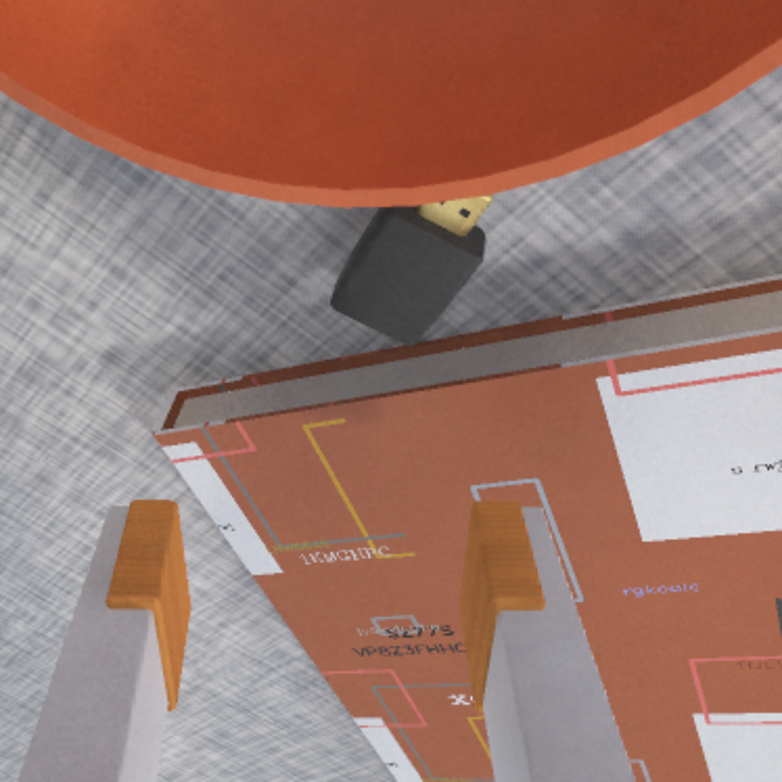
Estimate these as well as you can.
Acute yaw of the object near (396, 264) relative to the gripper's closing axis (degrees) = 65
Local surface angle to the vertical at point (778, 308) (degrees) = 0
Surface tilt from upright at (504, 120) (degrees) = 12
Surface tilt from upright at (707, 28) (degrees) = 12
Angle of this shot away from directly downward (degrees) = 44
